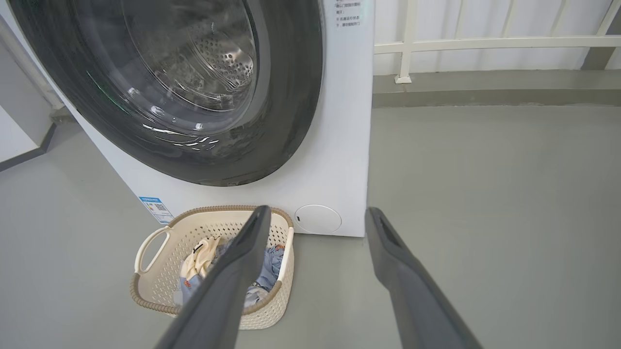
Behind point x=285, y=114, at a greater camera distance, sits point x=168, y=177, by 18.0 centimeters.
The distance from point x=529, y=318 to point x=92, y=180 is 130.6 centimeters.
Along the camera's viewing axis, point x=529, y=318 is 38.7 centimeters out.
